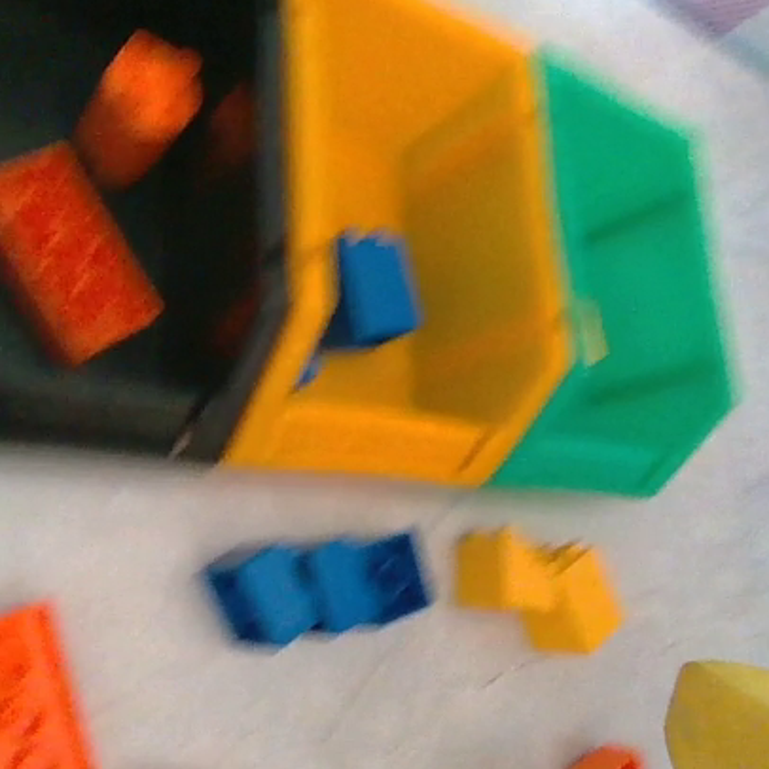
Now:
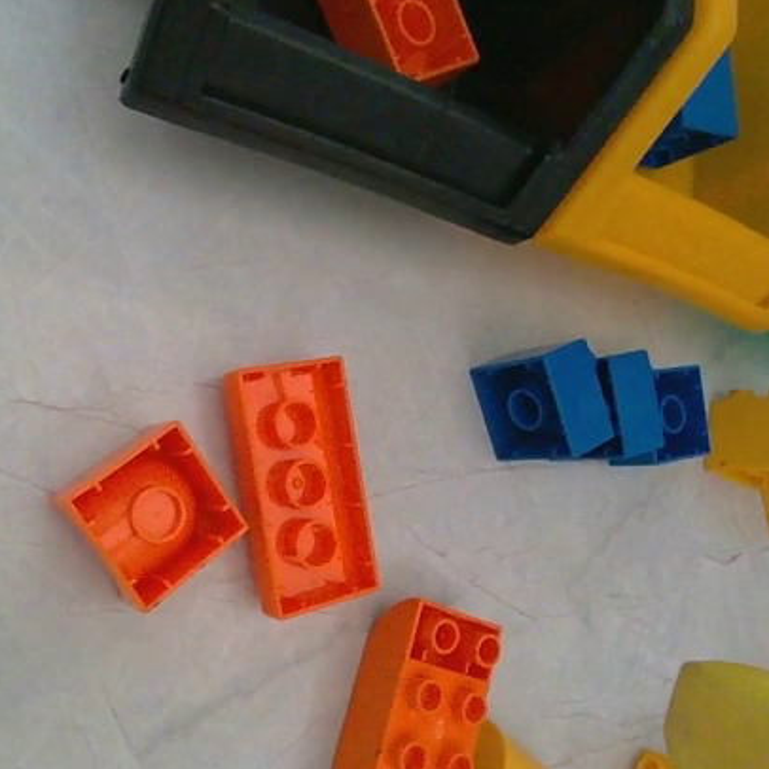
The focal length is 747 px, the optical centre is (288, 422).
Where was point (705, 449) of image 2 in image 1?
[428, 603]
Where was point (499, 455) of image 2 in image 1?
[234, 641]
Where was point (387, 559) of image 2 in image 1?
[120, 765]
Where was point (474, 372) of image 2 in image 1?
[202, 573]
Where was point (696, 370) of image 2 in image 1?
[405, 538]
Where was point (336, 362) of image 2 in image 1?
[44, 608]
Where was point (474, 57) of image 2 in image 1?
[159, 308]
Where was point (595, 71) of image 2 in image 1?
[232, 337]
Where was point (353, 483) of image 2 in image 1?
[70, 710]
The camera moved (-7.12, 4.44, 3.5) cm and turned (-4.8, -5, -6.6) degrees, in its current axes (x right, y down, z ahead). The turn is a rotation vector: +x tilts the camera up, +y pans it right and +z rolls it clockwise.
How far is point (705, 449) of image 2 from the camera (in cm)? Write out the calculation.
Same point in image 1: (428, 603)
Lens distortion: small
Corrected for the turn = (428, 603) rotated by (4.8, 5, 6.6) degrees = (475, 559)
Shift in x = 475 - 705 = -230 px
Pixels from centre = 475 - 288 = 187 px
Depth = (focal length * move right - pixels from centre * move ahead) / shift = (747 * (-7.12) - 187 * 3.5) / (-230) = (-5318.64 - 654.5) / (-230) = -5973.14 / (-230) = 26.0 cm
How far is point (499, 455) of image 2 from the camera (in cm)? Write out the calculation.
Same point in image 1: (234, 641)
Lens distortion: small
Corrected for the turn = (234, 641) rotated by (4.8, 5, 6.6) degrees = (279, 570)
Shift in x = 279 - 499 = -220 px
Pixels from centre = 279 - 288 = -9 px
Depth = (focal length * move right - pixels from centre * move ahead) / shift = (747 * (-7.12) - (-9) * 3.5) / (-220) = (-5318.64 - (-31.5)) / (-220) = -5287.14 / (-220) = 24.0 cm
